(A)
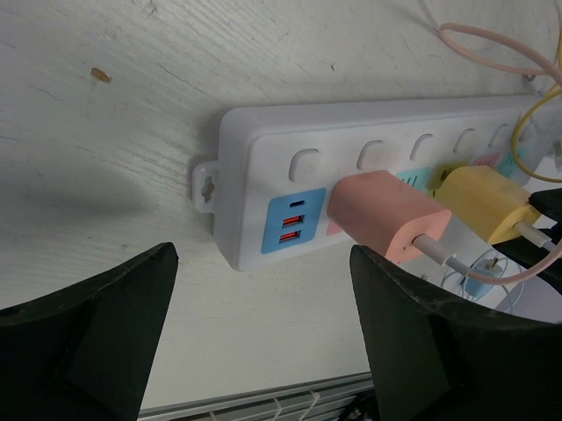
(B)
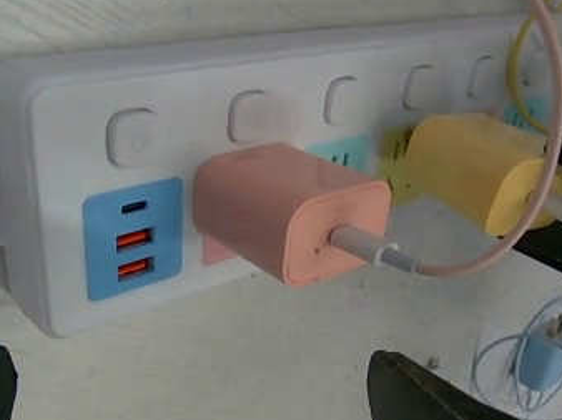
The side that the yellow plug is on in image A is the right.
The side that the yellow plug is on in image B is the right.
